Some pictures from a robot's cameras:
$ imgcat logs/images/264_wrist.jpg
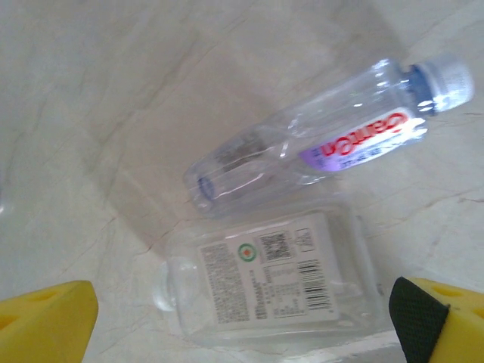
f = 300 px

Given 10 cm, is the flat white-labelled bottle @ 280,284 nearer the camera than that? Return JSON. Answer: {"estimate": false}
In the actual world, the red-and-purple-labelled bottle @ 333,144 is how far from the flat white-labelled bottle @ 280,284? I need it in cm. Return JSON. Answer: {"estimate_cm": 9}
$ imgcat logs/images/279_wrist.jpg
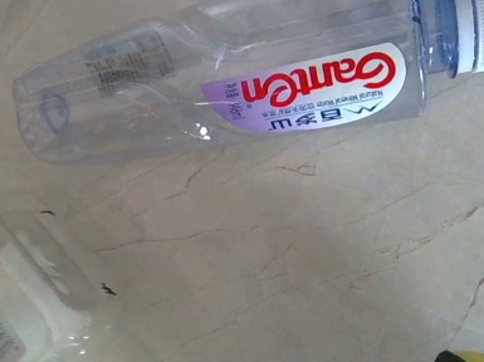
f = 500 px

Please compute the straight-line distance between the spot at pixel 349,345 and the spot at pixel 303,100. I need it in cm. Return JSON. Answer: {"estimate_cm": 11}
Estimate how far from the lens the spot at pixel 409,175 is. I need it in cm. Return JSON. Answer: {"estimate_cm": 20}
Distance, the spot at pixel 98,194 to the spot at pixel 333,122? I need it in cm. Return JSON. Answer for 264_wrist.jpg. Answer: {"estimate_cm": 26}
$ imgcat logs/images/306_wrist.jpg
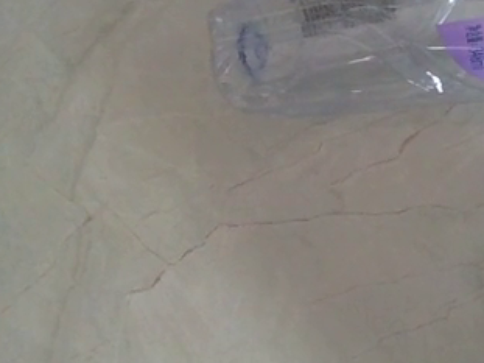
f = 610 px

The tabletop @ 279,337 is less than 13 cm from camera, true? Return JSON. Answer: {"estimate": false}
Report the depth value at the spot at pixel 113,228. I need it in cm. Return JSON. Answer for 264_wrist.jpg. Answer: {"estimate_cm": 31}
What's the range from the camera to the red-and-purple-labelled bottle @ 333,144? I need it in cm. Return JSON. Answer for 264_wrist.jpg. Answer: {"estimate_cm": 17}
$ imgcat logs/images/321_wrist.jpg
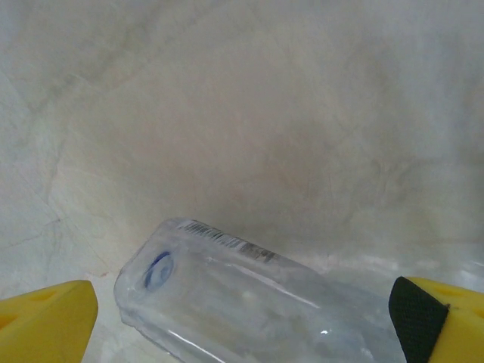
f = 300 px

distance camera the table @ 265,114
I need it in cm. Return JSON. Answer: {"estimate_cm": 12}
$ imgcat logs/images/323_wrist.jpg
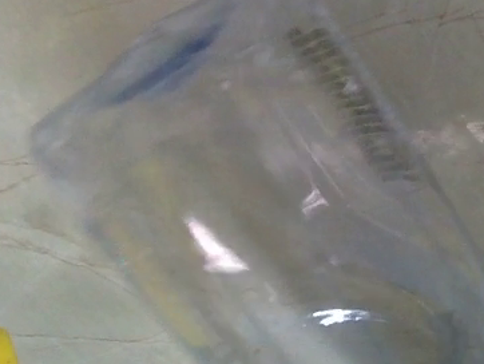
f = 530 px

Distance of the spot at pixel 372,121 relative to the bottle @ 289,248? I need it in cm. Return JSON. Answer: {"estimate_cm": 4}
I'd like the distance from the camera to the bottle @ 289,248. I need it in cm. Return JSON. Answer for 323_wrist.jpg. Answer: {"estimate_cm": 14}
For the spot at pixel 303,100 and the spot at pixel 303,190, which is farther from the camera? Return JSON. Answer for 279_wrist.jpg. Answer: {"estimate": "spot at pixel 303,190"}
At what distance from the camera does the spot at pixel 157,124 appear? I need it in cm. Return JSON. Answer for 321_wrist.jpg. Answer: {"estimate_cm": 15}
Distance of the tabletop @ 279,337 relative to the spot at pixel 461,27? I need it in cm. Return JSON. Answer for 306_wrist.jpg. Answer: {"estimate_cm": 15}
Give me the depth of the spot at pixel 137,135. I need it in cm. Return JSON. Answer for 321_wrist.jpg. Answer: {"estimate_cm": 16}
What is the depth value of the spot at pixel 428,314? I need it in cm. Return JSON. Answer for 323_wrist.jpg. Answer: {"estimate_cm": 14}
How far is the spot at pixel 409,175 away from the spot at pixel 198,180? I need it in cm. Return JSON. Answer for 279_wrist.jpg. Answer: {"estimate_cm": 9}
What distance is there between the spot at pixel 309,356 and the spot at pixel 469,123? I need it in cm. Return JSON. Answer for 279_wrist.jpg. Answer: {"estimate_cm": 11}
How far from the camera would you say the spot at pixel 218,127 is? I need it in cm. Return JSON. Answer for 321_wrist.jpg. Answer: {"estimate_cm": 14}
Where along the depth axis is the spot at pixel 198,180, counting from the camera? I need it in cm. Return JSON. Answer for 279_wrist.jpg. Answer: {"estimate_cm": 23}
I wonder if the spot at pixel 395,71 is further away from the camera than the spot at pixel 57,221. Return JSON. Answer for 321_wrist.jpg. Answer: {"estimate": false}
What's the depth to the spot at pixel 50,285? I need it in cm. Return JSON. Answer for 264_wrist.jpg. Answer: {"estimate_cm": 35}
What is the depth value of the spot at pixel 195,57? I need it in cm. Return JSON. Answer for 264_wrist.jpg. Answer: {"estimate_cm": 27}
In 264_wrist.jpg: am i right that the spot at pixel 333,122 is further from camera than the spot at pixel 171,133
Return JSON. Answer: {"estimate": false}
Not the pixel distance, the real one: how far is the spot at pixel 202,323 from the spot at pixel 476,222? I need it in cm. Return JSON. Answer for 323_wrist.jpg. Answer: {"estimate_cm": 9}
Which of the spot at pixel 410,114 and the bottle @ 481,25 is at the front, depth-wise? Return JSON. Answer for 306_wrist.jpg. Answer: {"estimate": "bottle @ 481,25"}
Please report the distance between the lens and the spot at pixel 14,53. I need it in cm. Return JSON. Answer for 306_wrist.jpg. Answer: {"estimate_cm": 36}
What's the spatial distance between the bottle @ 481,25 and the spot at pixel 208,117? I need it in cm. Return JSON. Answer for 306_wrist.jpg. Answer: {"estimate_cm": 14}
